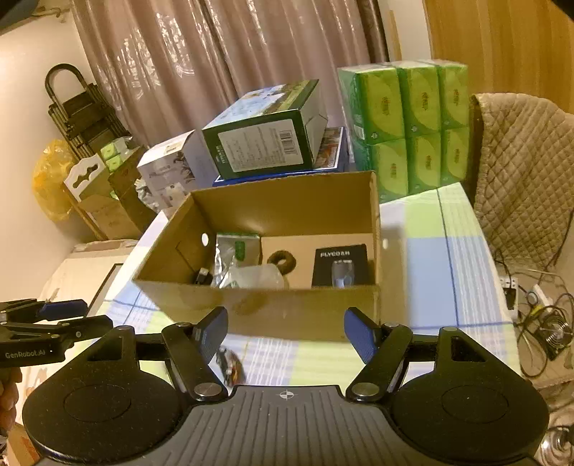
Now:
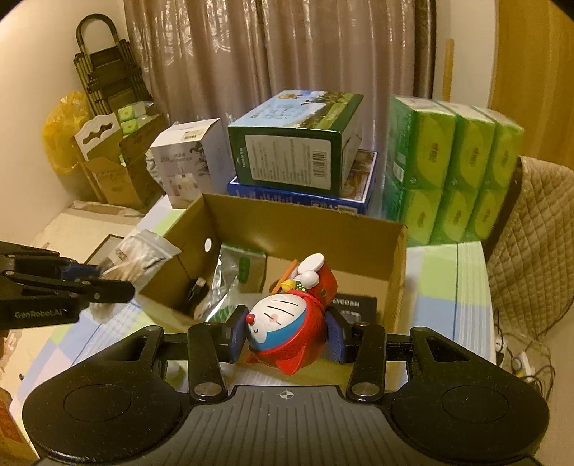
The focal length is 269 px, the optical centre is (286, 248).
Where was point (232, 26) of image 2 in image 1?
[191, 49]
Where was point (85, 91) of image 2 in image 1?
[65, 138]
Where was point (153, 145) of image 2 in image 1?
[139, 165]
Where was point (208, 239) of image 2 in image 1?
[204, 234]
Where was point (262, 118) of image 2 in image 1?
[230, 116]
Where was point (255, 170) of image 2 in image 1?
[234, 163]
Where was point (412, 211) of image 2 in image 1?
[382, 165]
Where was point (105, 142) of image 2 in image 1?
[94, 182]
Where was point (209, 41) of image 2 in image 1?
[172, 68]
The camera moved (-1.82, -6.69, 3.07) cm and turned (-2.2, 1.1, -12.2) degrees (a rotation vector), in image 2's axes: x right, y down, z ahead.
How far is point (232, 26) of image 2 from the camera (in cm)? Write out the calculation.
In image 1: (191, 49)
Lens distortion: too large to triangulate
Depth by eye: about 106.5 cm
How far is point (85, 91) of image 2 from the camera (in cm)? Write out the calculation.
In image 1: (65, 138)
Lens distortion: too large to triangulate
Depth by eye: about 108.7 cm
